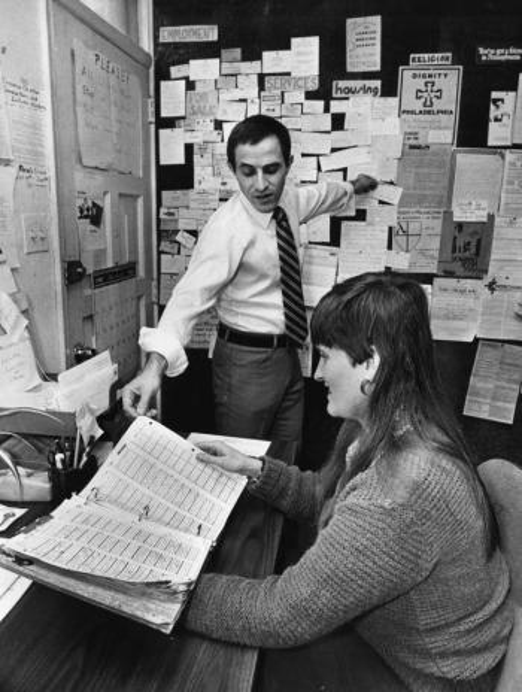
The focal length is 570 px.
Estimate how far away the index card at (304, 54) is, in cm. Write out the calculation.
Edge pixels: (304, 36), (304, 77)
True size parallel to the image plane ≈ 15.8 cm
Apparent size = 77 - 36 = 41 px
Depth = focal length × true size / apparent size = 570 × 15.8 / 41 = 219.7 cm
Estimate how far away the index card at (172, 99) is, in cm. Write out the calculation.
Edge pixels: (172, 80), (172, 118)
True size parallel to the image plane ≈ 15.9 cm
Apparent size = 118 - 80 = 38 px
Depth = focal length × true size / apparent size = 570 × 15.9 / 38 = 238.5 cm
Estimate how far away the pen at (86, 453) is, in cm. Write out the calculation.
Edge pixels: (82, 436), (80, 469)
True size parallel to the image plane ≈ 6.6 cm
Apparent size = √((82 - 80)² + (469 - 436)²) = 33 px
Depth = focal length × true size / apparent size = 570 × 6.6 / 33 = 114.0 cm
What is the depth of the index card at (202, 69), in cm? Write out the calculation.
Edge pixels: (188, 69), (219, 69)
True size parallel to the image plane ≈ 12.7 cm
Apparent size = 219 - 188 = 31 px
Depth = focal length × true size / apparent size = 570 × 12.7 / 31 = 233.5 cm
